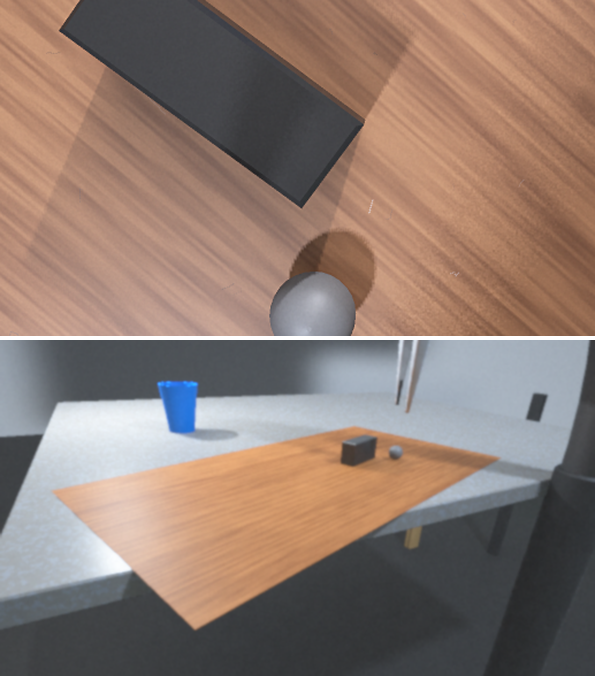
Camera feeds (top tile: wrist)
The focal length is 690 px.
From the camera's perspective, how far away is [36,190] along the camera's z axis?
21.9cm

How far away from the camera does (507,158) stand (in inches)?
7.99

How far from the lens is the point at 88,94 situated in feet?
0.703

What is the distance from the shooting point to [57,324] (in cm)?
22.3

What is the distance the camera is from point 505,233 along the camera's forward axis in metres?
0.205

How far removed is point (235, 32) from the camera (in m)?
0.169

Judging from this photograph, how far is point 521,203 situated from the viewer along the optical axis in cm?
20.4

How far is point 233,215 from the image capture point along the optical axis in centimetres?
21.4

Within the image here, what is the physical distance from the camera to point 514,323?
0.208 meters
